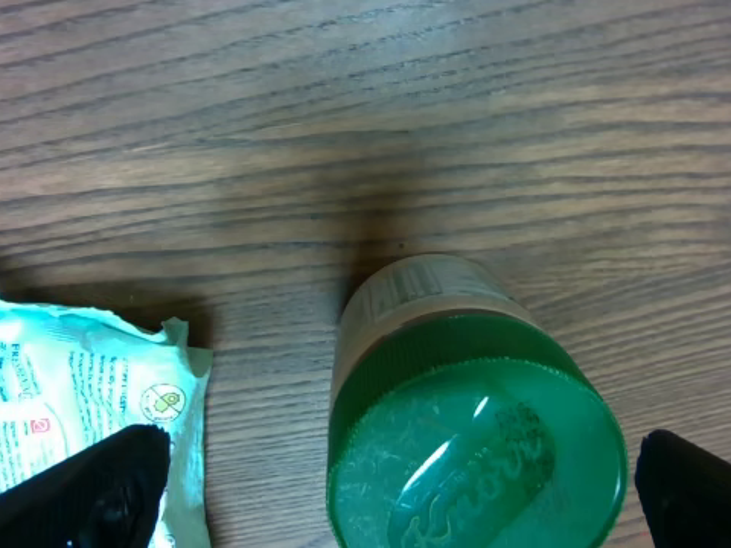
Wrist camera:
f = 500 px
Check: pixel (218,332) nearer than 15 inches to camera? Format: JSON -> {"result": true}
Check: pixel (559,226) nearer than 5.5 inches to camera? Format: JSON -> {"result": false}
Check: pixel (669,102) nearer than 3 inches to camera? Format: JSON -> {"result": false}
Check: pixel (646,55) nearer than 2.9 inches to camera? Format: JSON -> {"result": false}
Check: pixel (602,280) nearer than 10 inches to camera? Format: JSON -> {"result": true}
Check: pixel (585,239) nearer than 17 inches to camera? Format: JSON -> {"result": true}
